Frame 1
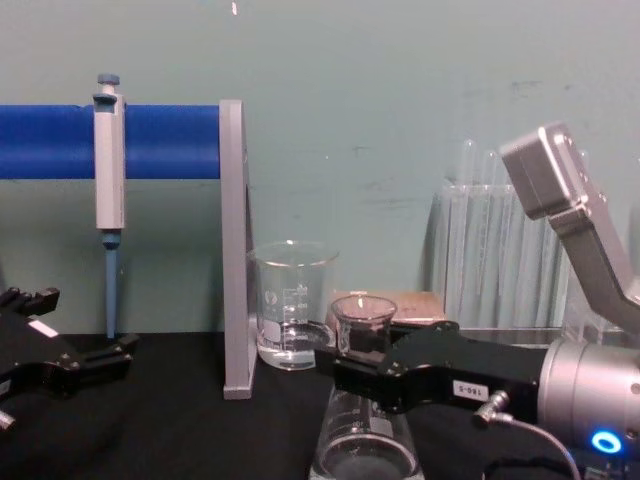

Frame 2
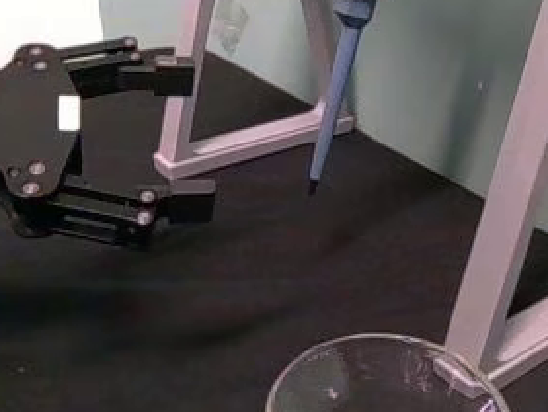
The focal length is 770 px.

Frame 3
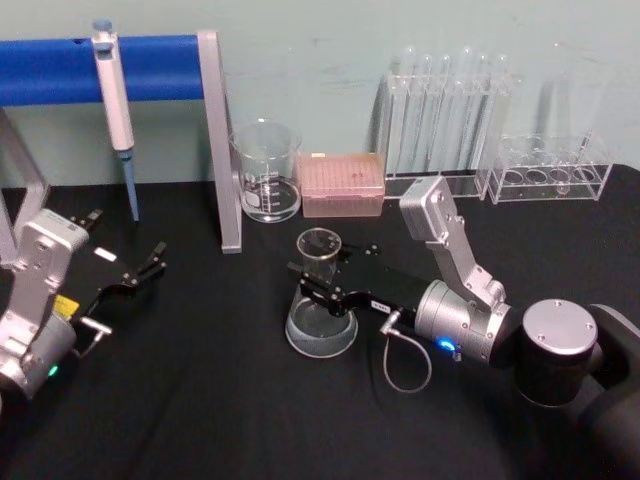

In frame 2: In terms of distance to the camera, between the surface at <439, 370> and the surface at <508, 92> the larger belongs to the surface at <508, 92>.
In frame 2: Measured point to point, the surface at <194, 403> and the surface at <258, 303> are 0.080 meters apart.
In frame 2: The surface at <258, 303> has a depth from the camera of 0.417 meters.
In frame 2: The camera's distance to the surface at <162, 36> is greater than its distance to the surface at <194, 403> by 0.564 meters.
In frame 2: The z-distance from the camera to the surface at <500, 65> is 0.484 meters.
